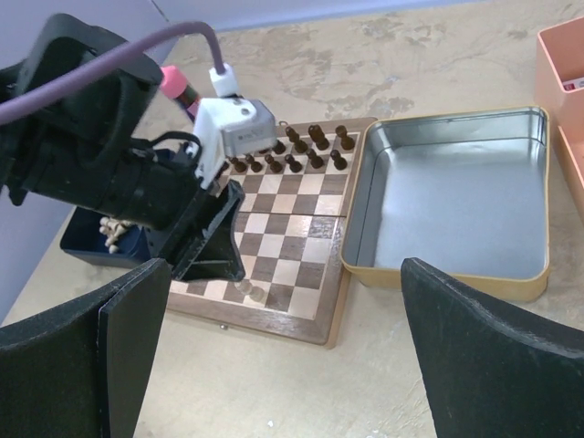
fingertips to the metal tin at (449, 204): 330 mm
fingertips to the board at (290, 223): 333 mm
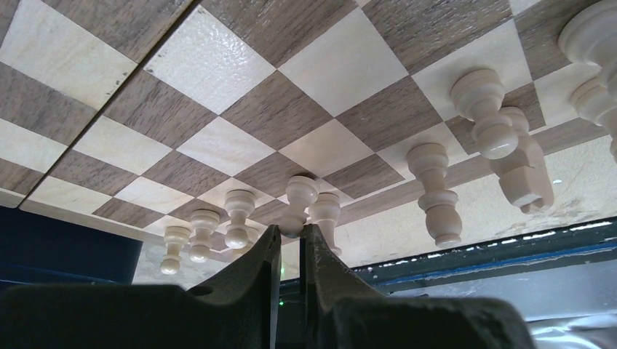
fingertips to the pale pawn at (427, 156): 67 mm
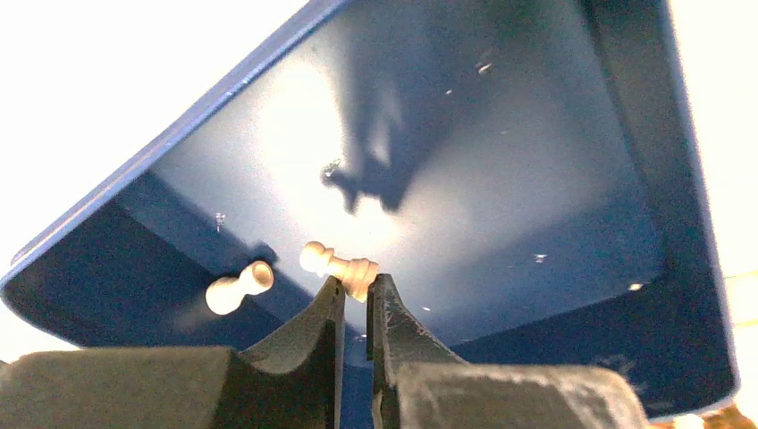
fingertips to the dark blue tray at (450, 138): 63 mm
